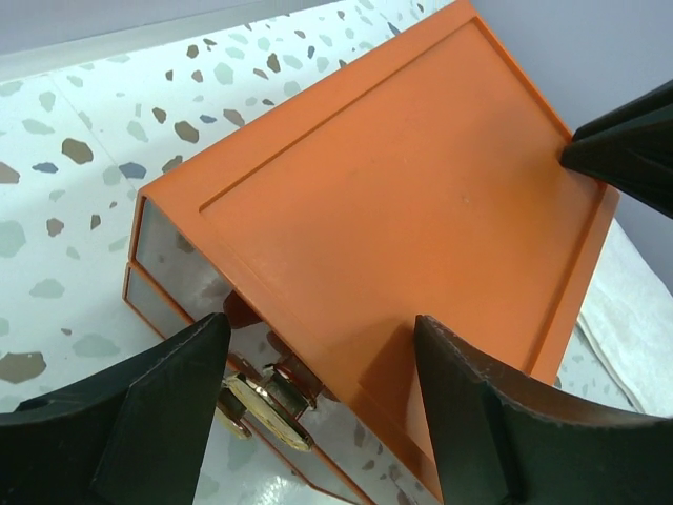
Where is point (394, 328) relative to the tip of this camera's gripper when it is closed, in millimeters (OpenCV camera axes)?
(27, 2, 3)

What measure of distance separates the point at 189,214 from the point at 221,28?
11.17 inches

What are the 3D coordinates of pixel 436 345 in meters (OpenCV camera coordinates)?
(0.026, 0.025, 0.115)

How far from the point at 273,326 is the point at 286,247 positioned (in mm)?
27

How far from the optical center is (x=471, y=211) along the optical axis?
192mm

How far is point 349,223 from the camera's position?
155 millimetres

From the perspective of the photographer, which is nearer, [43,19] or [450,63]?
[450,63]

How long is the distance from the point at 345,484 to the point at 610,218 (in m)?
0.211

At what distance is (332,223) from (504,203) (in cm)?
10.1

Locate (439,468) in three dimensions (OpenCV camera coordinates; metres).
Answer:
(0.026, 0.059, 0.112)

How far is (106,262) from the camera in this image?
9.47 inches

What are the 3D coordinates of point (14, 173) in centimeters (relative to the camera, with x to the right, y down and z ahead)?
(-18.9, -4.7, 23.2)

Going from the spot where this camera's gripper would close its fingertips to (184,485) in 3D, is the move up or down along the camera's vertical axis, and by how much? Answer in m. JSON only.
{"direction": "down", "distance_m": 0.035}

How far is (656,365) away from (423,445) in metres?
0.476

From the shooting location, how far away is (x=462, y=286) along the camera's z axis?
17.4 cm

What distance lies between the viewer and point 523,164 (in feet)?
0.730

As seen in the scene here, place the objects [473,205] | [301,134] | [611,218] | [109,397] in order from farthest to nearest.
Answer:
[611,218]
[473,205]
[301,134]
[109,397]

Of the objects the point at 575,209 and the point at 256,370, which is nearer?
the point at 256,370

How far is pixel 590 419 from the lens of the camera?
0.195 ft

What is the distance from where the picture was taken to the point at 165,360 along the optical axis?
0.318 ft

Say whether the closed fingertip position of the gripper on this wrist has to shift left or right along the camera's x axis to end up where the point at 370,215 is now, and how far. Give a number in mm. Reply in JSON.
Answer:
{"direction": "right", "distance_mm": 19}

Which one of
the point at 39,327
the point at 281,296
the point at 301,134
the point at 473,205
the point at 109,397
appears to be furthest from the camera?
the point at 39,327

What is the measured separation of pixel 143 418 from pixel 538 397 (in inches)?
3.08

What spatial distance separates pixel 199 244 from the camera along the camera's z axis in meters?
0.124

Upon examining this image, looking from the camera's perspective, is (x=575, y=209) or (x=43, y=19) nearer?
(x=575, y=209)

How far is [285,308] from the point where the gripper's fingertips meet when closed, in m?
0.021

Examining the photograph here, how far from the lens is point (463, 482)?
3.57 inches
